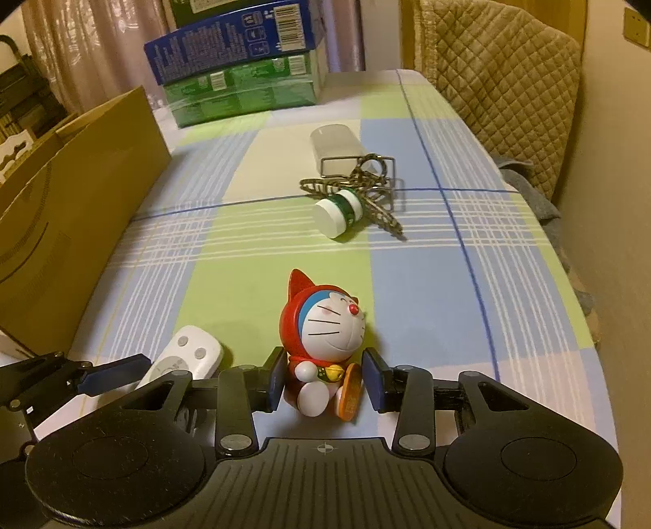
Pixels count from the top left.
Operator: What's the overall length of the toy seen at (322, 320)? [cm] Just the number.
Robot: 5.9
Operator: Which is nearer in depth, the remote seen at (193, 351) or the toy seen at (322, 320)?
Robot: toy
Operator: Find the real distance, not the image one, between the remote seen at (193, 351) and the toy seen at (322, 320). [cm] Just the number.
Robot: 10.2
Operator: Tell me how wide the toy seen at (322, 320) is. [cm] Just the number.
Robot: 3.4
